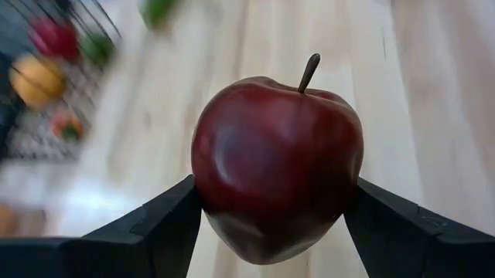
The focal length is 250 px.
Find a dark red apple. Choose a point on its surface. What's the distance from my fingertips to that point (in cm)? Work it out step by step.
Where the fingertips would meet: pixel (272, 185), depth ≈ 11.0 cm
Dark red apple: pixel (278, 165), depth ≈ 7.5 cm
Forward = object depth − fingertip depth = 7.5 − 11.0 = -3.5 cm
Right of the fingertips ≈ -0.2 cm
Down from the fingertips ≈ -1.2 cm
Total distance = √(forward² + right² + down²) = √((-3.5)² + (-0.2)² + (-1.2)²) = 3.7 cm
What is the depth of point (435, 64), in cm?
24.6
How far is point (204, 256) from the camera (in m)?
0.240
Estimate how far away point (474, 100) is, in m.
0.221
